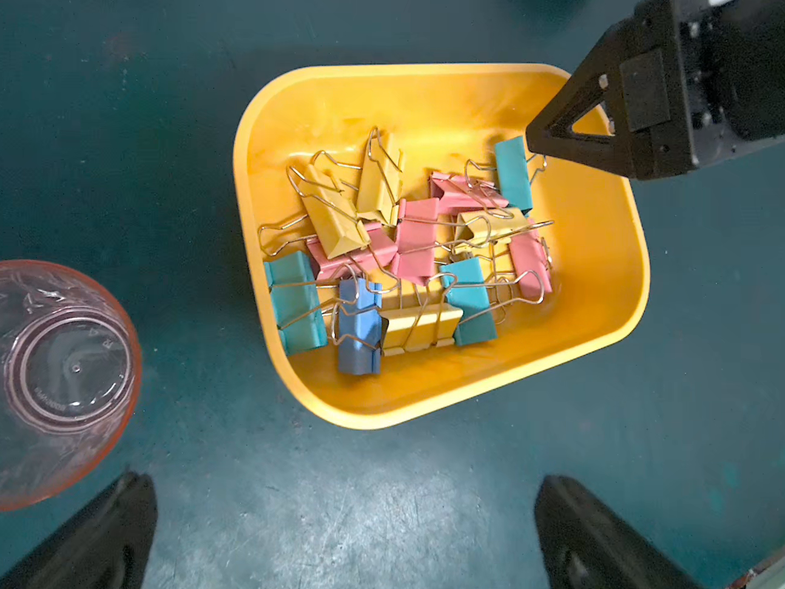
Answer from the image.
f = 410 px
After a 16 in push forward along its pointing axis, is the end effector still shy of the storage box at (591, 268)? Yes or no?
No.
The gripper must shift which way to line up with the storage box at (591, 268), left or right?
The storage box at (591, 268)? right.
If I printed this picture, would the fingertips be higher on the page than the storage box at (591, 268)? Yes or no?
No.
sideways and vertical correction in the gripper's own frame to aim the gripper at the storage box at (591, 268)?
Shift 6.6 in to the right and 1.6 in down.
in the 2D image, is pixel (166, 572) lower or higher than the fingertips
In the 2D image, pixel (166, 572) appears lower than the fingertips.
